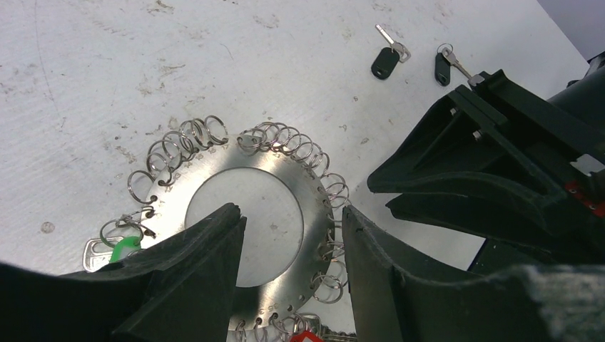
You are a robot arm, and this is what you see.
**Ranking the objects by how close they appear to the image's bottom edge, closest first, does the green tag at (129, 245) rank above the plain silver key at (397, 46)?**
yes

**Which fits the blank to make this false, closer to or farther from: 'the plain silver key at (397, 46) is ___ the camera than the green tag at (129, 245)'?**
closer to

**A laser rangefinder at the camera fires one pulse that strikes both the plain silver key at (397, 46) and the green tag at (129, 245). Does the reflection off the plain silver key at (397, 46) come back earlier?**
no

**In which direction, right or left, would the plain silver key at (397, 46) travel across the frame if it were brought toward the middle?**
left

